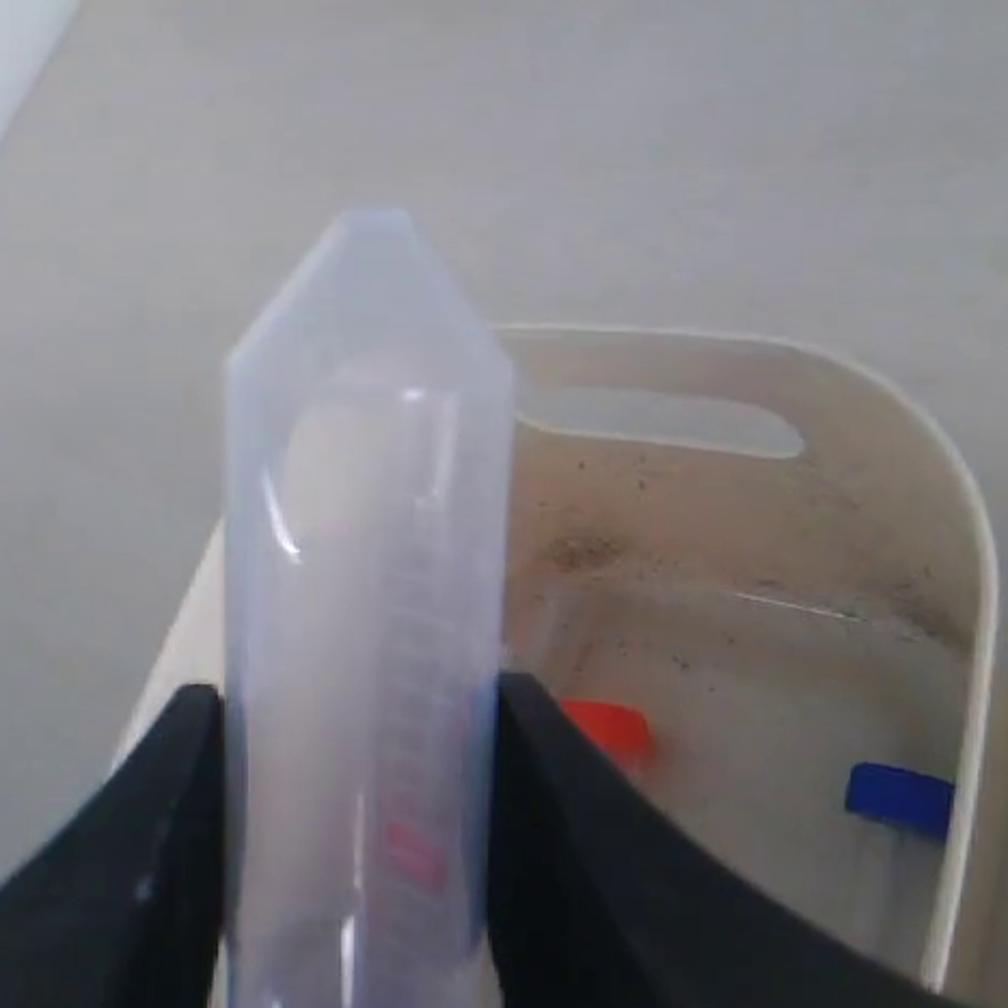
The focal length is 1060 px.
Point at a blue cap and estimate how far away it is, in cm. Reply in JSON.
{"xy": [898, 797], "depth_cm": 28.1}
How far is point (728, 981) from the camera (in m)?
0.064
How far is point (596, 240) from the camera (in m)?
0.442
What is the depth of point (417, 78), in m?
0.559
